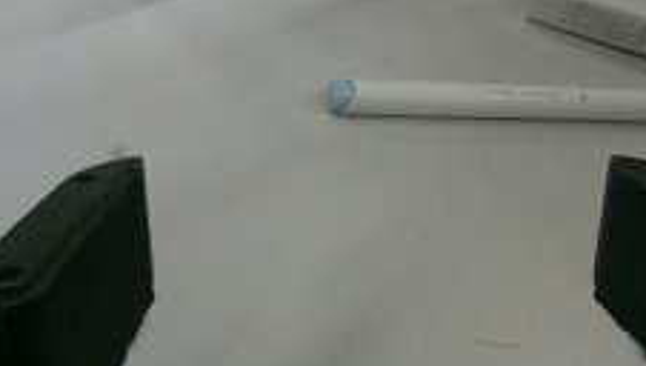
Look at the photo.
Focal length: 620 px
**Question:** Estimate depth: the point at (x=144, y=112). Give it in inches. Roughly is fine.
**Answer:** The estimated depth of the point at (x=144, y=112) from the camera is 8 in.

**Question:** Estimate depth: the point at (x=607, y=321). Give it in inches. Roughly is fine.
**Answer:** The estimated depth of the point at (x=607, y=321) from the camera is 7 in.

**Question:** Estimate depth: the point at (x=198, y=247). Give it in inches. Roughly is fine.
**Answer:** The estimated depth of the point at (x=198, y=247) from the camera is 7 in.

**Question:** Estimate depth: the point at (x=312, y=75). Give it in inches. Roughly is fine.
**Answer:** The estimated depth of the point at (x=312, y=75) from the camera is 9 in.

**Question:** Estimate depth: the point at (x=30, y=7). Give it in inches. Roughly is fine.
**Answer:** The estimated depth of the point at (x=30, y=7) from the camera is 9 in.

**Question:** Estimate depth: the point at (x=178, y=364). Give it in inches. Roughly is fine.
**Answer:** The estimated depth of the point at (x=178, y=364) from the camera is 6 in.

